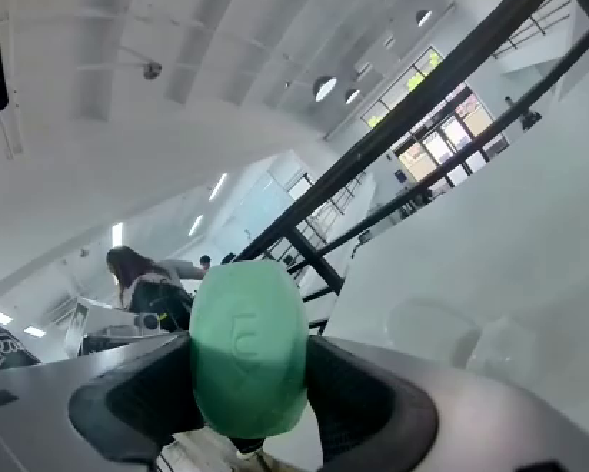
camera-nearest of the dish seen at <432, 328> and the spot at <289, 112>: dish seen at <432, 328>
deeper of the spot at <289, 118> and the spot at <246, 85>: spot at <289, 118>
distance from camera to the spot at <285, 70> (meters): 4.46
